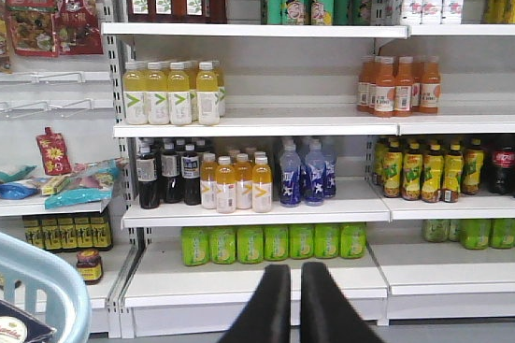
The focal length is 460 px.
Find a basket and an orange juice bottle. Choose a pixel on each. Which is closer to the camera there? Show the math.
Basket: pixel (43, 272), depth ≈ 31.4 cm
Orange juice bottle: pixel (431, 78), depth ≈ 160.5 cm
Compare the depths: 31.4 < 160.5
Closer to the camera: basket
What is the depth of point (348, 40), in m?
1.659
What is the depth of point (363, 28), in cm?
135.2
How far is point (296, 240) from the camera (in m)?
1.689
